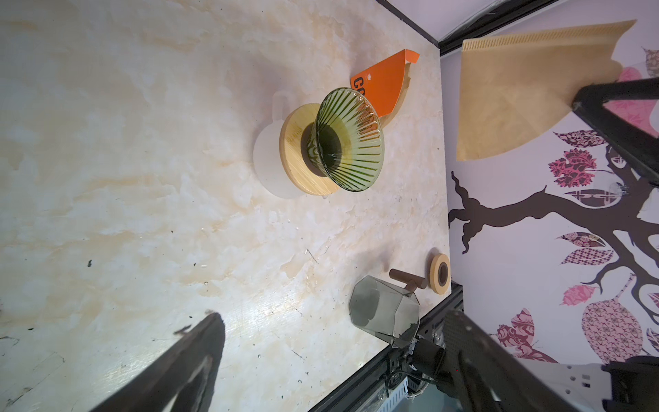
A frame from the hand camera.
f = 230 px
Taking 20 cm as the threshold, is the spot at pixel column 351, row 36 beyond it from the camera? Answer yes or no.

Yes.

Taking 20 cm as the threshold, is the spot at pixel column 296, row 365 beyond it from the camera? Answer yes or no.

Yes.

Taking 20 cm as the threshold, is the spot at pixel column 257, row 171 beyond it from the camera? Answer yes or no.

Yes.

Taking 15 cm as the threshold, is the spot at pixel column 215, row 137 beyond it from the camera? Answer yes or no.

Yes.

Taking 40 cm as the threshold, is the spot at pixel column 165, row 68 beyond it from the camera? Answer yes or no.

No.

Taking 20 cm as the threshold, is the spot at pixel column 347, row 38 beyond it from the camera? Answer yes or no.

Yes.

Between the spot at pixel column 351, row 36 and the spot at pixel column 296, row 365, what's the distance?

54.8 cm.

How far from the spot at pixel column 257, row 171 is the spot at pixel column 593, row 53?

32.7 cm.

